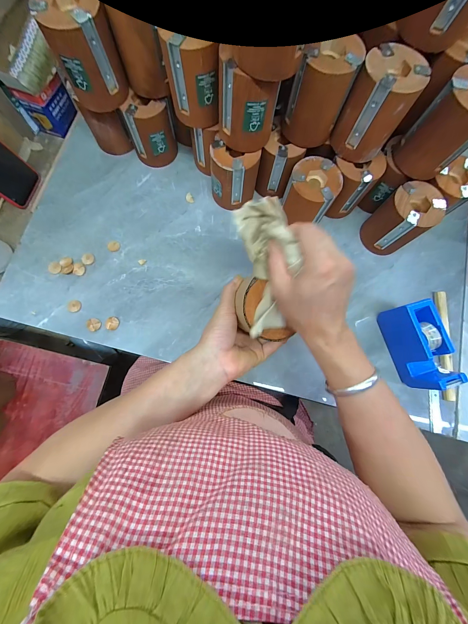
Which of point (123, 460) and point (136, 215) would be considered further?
point (136, 215)

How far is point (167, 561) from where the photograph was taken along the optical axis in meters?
0.12

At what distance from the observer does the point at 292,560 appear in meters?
0.13

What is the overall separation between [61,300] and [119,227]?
0.16 meters

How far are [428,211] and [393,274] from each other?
0.380ft

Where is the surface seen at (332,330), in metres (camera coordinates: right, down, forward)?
(0.101, 0.019, 0.255)

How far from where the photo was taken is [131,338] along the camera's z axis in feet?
1.35

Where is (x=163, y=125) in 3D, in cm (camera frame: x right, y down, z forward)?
(-11.4, -30.2, 40.2)

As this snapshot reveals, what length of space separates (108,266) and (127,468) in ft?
1.18

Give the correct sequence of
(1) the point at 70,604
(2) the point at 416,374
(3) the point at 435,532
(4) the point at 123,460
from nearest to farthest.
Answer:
(1) the point at 70,604 → (4) the point at 123,460 → (3) the point at 435,532 → (2) the point at 416,374

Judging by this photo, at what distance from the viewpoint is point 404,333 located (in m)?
0.38

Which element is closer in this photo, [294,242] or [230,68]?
[294,242]

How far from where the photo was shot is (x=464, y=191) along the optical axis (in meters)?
0.38

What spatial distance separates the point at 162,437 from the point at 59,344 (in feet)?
3.73

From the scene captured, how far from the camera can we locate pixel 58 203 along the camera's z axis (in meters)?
0.45

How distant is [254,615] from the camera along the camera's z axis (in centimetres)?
11.5

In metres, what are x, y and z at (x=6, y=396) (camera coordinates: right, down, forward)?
(-0.557, 0.206, 0.610)

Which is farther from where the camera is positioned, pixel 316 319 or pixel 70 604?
pixel 316 319

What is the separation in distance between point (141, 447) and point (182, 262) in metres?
0.33

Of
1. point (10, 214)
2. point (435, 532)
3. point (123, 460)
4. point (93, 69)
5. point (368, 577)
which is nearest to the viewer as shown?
point (368, 577)

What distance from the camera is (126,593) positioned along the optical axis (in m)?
0.11

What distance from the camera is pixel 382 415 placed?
250mm

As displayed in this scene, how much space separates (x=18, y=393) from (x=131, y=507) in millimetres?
697
